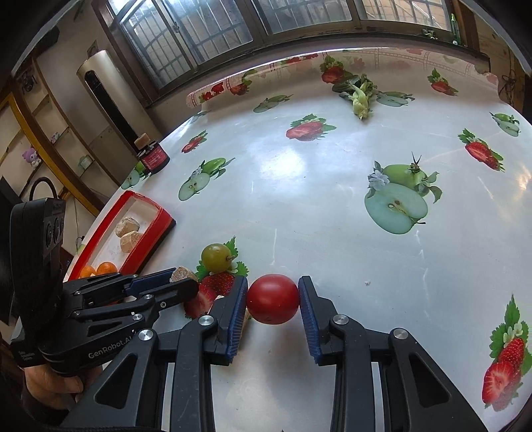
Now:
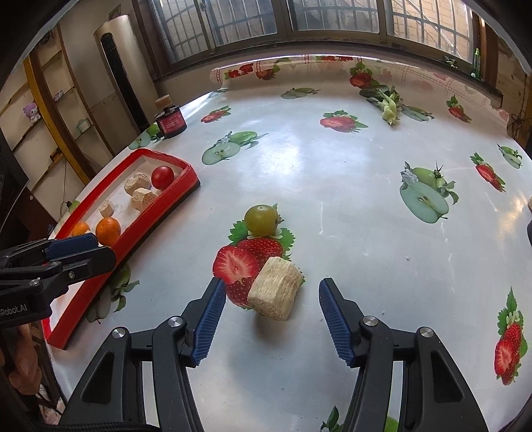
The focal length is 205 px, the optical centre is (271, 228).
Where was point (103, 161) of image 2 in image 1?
[109, 193]
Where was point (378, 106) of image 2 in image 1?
[350, 101]
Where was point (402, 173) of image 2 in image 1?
[370, 176]
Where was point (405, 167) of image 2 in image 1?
[374, 169]
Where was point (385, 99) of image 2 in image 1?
[355, 91]
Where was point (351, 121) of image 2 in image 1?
[318, 125]
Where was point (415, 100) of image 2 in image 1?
[393, 83]
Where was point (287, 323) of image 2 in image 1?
[239, 353]
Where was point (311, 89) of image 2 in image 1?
[283, 96]
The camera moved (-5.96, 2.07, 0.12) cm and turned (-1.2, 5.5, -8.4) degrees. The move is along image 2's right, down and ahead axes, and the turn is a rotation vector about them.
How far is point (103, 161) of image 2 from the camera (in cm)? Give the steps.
In image 1: (109, 193)
Lens distortion: too large to triangulate
Depth by eye ≈ 145.3 cm
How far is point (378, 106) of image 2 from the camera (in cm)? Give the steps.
In image 1: (350, 101)
Lens distortion: too large to triangulate
Depth by eye ≈ 30.9 cm
